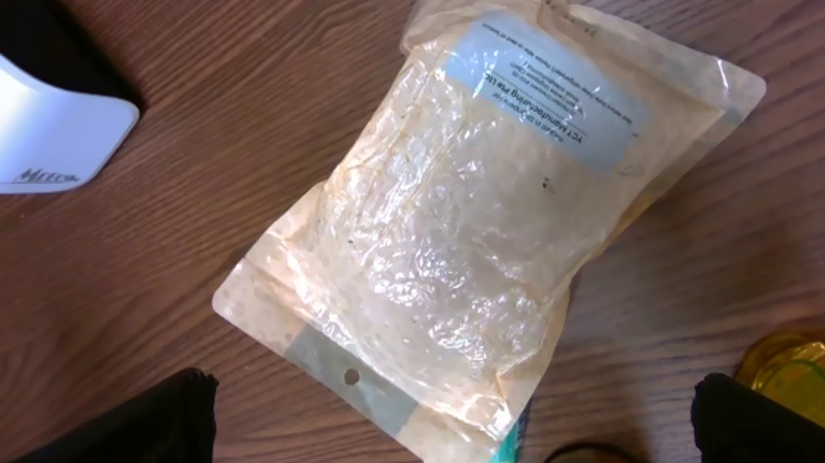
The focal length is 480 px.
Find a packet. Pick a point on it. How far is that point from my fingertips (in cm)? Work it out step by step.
Where the fingertips would meet: pixel (465, 396), depth ~ 9.5 cm
Packet: pixel (553, 112), depth ~ 18.7 cm
Ahead = object depth - fingertip depth = 18.7 - 9.5 = 9.2 cm
Right of the fingertips ~ 3.5 cm
Down from the fingertips ~ -7.8 cm
Total distance = sqrt(ahead**2 + right**2 + down**2) = sqrt(9.2**2 + 3.5**2 + (-7.8)**2) = 12.6 cm
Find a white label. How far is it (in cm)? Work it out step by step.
Position in the image: (518, 68)
Edges: (465, 36), (631, 139)
Size in pixels = sqrt((631 - 465)**2 + (139 - 36)**2) = 195 px
True size ~ 7.6 cm
Distance = focal length * true size / size in pixels = 480 * 7.6 / 195 = 18.7 cm
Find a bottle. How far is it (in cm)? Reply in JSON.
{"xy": [799, 369], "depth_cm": 19.6}
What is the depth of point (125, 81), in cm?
28.3
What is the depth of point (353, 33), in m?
0.24
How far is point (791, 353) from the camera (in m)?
0.20
